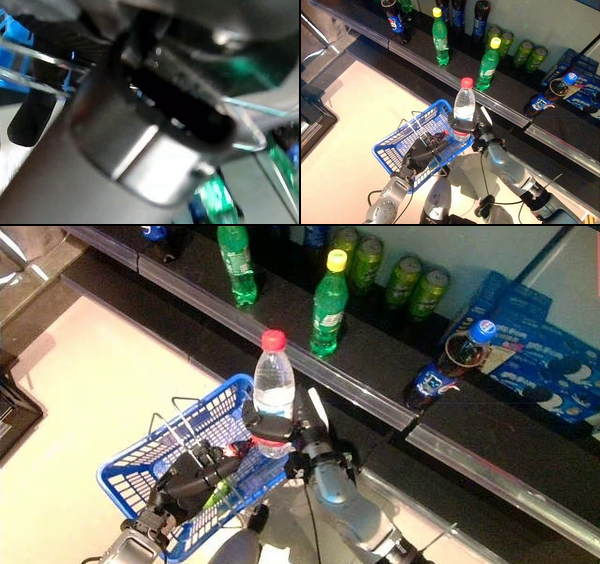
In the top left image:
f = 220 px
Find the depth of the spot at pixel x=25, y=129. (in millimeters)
Around 120 mm.

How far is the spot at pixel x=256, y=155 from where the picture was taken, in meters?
Around 0.748 m.

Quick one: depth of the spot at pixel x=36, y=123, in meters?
Roughly 0.124 m.

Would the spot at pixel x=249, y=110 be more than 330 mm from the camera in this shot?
Yep

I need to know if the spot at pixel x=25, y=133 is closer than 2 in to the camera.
Nope

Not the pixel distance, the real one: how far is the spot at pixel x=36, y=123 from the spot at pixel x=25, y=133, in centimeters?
Somewhere around 0.8 cm.

